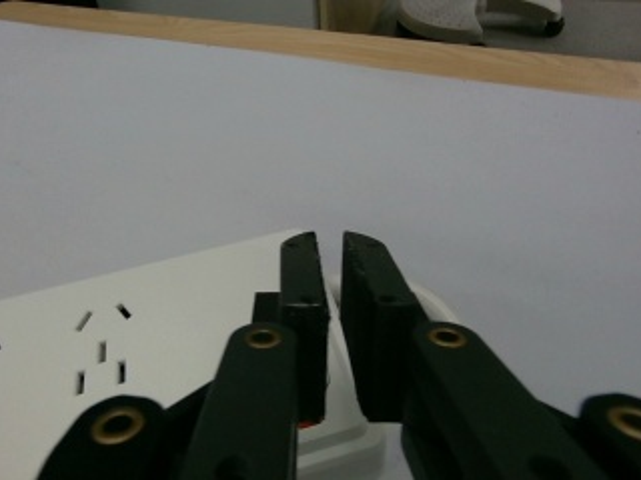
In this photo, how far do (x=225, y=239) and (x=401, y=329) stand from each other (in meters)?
0.138

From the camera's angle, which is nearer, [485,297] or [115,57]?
[485,297]

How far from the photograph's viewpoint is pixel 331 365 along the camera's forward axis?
111 millimetres

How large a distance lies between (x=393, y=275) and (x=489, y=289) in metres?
0.105

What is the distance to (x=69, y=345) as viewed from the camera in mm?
137

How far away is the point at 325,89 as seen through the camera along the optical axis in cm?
29.0

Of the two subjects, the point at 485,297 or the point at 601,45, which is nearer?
the point at 485,297

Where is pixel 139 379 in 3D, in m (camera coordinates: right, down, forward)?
(-0.055, 0.042, 0.128)

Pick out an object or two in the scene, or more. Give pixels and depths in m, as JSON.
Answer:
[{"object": "strip", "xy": [67, 351], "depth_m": 0.136}]

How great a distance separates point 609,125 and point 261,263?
0.687ft

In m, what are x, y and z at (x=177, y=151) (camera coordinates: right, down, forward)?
(-0.085, -0.053, 0.251)

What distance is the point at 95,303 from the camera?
148 mm

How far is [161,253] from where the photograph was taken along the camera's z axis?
0.643 feet

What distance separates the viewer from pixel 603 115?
0.824ft

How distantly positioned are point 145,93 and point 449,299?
25.3 centimetres

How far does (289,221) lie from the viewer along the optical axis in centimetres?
20.7

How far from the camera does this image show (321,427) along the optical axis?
0.380ft

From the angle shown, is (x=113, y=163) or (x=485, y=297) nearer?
(x=485, y=297)
